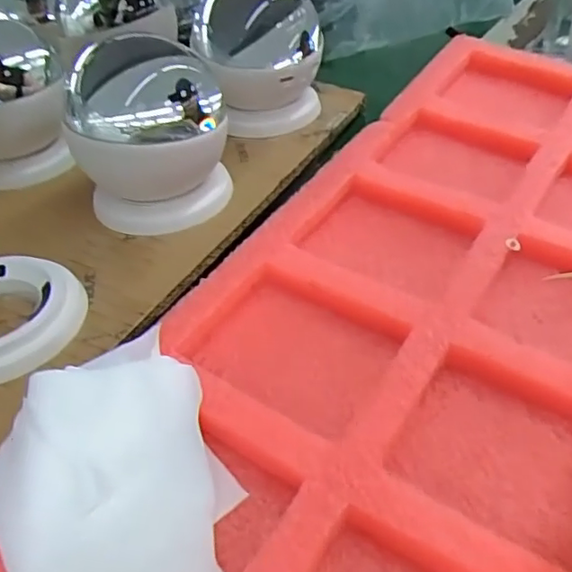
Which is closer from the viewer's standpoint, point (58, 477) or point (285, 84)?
point (58, 477)

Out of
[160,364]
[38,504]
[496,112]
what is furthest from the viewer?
[496,112]

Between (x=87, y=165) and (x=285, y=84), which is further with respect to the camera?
(x=285, y=84)

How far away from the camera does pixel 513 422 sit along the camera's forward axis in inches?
7.74

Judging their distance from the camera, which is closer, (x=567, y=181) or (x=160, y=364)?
(x=160, y=364)

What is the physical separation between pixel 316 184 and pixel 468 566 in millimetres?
170

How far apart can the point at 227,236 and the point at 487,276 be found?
0.410 ft

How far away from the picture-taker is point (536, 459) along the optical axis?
18.6 cm

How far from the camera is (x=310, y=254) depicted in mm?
243

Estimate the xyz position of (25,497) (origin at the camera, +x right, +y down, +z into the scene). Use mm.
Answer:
(-70, 57, 162)

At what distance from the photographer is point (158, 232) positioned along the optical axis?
295mm

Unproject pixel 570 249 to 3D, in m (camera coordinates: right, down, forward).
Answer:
(0.113, -0.015, 0.240)

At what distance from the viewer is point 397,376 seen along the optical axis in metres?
0.20

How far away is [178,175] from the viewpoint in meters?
0.28

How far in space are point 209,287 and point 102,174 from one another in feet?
0.32

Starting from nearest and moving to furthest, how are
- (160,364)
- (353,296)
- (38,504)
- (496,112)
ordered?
(38,504), (160,364), (353,296), (496,112)

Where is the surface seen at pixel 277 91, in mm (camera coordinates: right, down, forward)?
(-5, -114, 351)

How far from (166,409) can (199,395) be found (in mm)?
12

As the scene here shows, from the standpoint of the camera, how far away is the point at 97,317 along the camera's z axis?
253 mm

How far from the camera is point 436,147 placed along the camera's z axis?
30.6 centimetres

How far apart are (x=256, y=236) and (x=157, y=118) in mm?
63

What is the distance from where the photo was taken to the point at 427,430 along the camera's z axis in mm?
194

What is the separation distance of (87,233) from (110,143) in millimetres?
56
